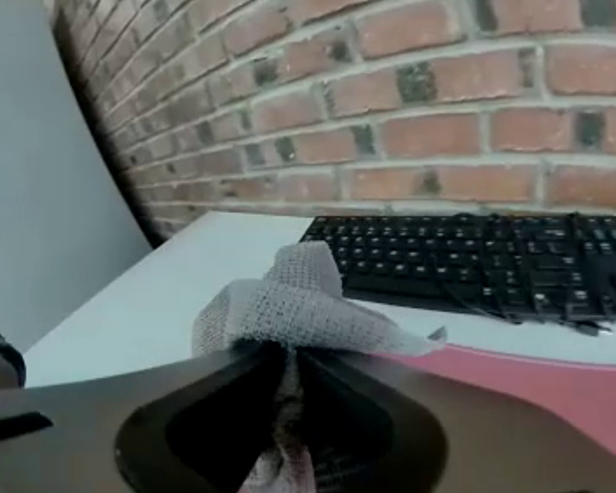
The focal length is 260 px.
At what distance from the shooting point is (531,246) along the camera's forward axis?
0.661 ft

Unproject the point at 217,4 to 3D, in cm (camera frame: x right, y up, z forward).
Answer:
(-12.1, 32.6, 25.5)

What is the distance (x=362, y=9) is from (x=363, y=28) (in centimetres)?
2.0

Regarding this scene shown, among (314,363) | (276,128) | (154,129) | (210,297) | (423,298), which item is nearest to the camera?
(314,363)

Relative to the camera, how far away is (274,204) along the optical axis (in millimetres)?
447

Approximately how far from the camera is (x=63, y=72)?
42.5 cm

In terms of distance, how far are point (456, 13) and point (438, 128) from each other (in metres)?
0.117

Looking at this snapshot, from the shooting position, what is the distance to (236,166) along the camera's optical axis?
437 mm

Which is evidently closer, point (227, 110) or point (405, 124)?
point (405, 124)

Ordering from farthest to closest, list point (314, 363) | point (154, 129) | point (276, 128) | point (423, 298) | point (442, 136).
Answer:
point (154, 129) → point (276, 128) → point (442, 136) → point (423, 298) → point (314, 363)

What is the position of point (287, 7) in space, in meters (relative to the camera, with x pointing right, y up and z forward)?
(-0.021, 0.274, 0.230)

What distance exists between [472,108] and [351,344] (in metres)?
0.257

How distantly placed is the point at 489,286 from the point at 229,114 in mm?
405

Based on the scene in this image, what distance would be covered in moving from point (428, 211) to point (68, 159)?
795 mm

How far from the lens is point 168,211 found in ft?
2.244

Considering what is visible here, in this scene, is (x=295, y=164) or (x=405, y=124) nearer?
(x=405, y=124)

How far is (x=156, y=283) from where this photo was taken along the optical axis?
37.1cm

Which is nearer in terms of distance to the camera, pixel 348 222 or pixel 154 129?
pixel 348 222

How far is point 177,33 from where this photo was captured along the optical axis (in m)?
0.311

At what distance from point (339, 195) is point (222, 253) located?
19.6 cm

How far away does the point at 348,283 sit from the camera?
0.820ft

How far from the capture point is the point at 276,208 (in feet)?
1.476

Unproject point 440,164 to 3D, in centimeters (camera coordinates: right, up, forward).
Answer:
(15.2, 9.0, 27.4)
